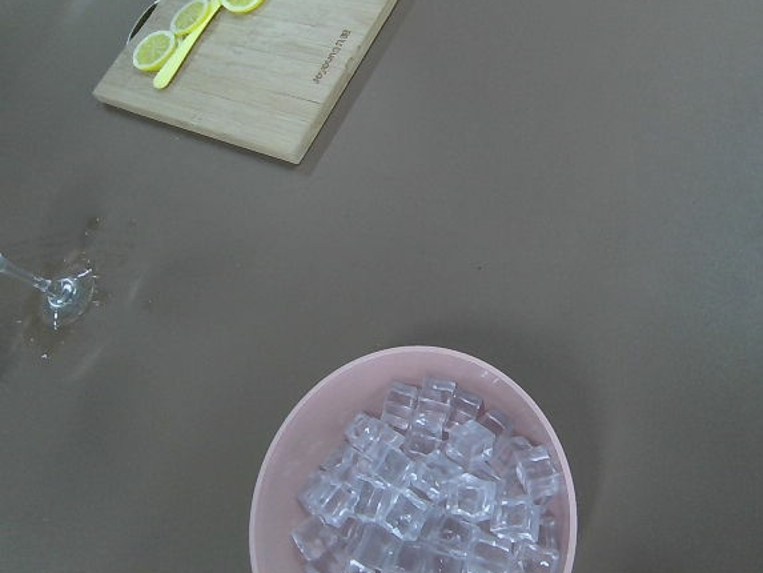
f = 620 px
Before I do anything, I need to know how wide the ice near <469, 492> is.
0.029m
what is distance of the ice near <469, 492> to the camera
0.380m
